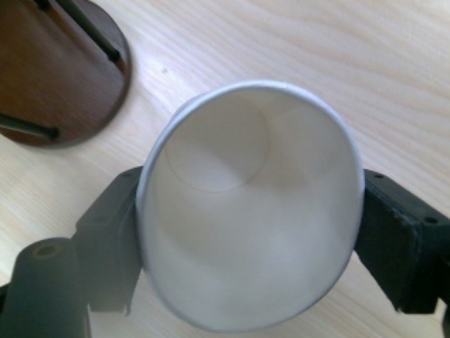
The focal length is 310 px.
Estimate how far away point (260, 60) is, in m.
0.206
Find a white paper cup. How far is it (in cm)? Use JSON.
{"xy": [249, 199], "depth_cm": 15.1}
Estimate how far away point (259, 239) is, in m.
0.122
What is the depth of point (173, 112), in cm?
20.6
